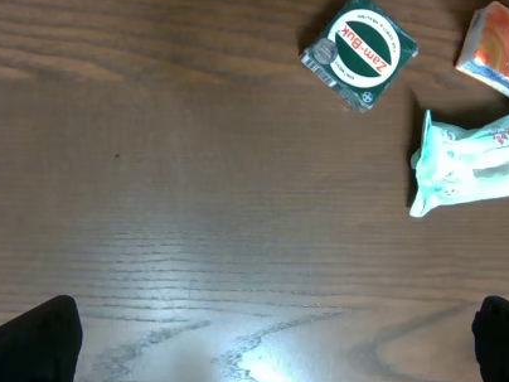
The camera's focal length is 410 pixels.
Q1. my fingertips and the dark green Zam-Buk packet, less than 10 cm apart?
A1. no

